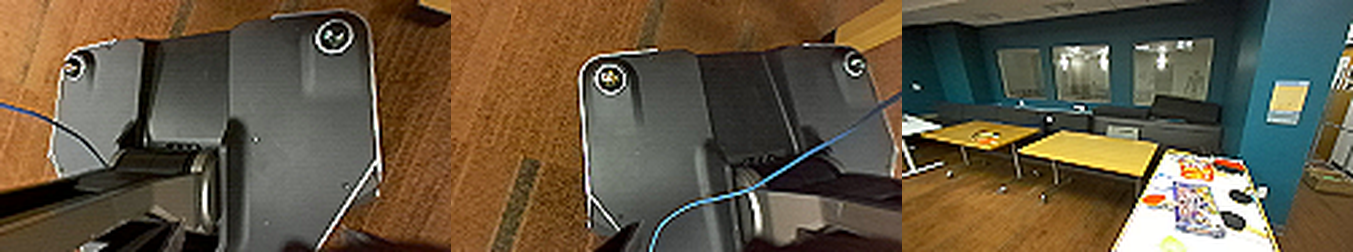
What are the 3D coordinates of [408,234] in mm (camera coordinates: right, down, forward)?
(439, 260, 605)

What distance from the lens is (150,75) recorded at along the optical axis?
0.526 metres

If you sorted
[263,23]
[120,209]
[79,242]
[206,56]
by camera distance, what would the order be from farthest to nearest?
[206,56], [263,23], [120,209], [79,242]

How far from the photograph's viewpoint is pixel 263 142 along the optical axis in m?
0.402

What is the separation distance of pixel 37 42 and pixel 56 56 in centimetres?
12.8

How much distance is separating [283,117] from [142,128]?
0.284 metres

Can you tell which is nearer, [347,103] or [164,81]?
[347,103]

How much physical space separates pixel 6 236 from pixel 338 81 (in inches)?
16.09

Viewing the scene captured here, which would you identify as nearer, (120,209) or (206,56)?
(120,209)

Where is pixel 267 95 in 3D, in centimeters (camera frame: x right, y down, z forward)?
(6.9, -5.0, 41.4)

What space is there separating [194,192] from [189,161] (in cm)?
4.6

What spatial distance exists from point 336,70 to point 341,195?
188 millimetres

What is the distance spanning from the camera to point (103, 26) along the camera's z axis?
2.874 feet

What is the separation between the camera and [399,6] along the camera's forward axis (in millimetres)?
608

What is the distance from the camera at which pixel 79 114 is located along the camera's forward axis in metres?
0.541

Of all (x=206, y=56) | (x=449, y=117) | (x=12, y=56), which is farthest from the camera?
(x=12, y=56)

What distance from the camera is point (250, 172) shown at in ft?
1.304

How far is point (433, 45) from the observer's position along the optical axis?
1.923 ft

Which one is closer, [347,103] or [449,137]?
[347,103]

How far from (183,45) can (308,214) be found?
1.296ft

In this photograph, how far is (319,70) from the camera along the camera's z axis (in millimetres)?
396

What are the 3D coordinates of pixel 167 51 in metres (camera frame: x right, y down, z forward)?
(-0.124, -0.160, 0.532)

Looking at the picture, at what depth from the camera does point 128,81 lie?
51.6 centimetres
